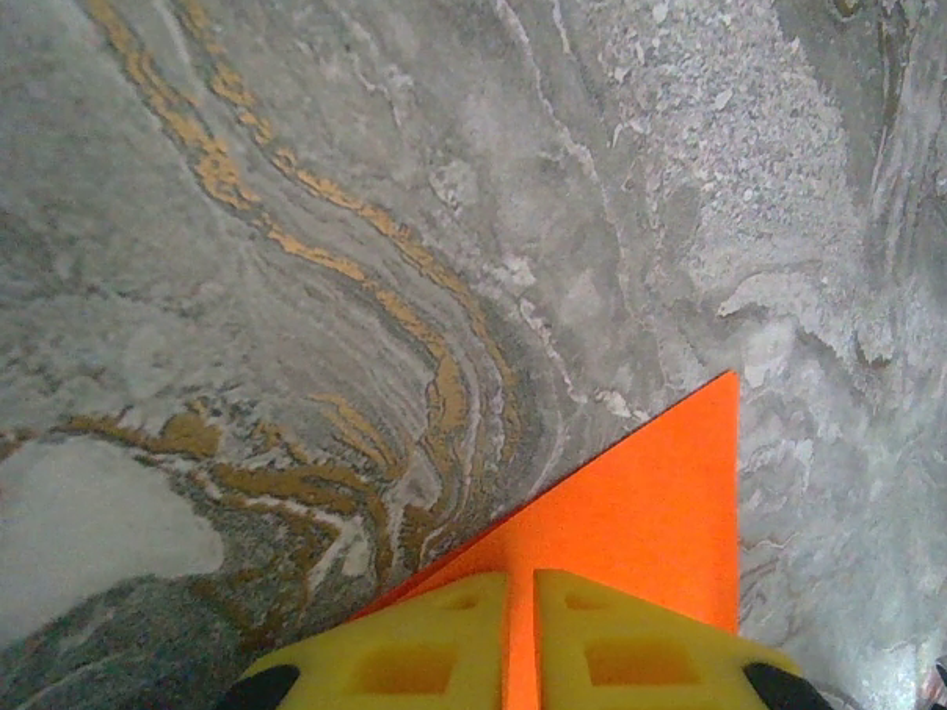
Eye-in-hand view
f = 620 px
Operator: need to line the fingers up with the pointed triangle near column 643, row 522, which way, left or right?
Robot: right
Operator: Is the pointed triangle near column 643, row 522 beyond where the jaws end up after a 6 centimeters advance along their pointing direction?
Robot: no
